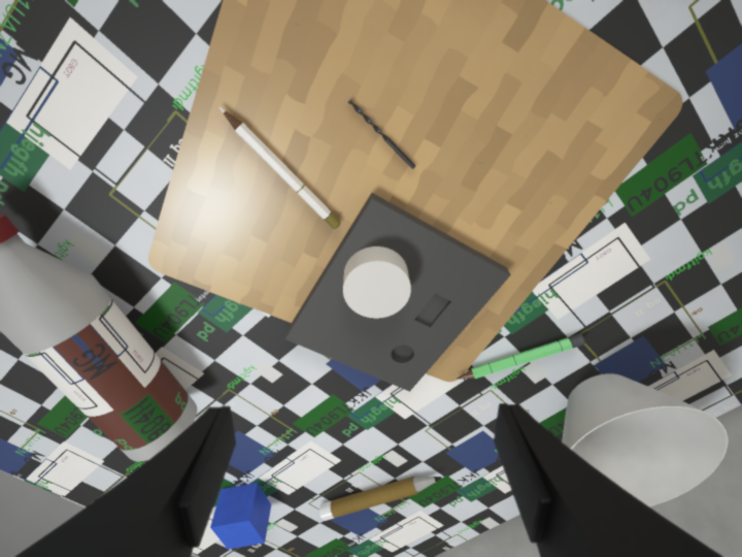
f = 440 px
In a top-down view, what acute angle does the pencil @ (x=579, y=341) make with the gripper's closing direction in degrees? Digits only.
23
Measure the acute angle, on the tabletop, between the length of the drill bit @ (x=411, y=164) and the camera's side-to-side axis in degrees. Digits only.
45
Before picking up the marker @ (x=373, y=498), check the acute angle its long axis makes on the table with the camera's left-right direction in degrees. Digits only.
24
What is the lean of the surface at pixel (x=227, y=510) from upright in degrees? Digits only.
0
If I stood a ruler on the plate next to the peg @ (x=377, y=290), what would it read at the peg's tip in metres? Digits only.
0.022
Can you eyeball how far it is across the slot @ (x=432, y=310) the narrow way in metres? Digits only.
0.016
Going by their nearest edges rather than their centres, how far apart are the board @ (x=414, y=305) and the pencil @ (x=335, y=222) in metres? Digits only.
0.008
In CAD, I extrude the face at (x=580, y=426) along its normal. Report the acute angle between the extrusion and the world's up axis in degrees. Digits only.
65
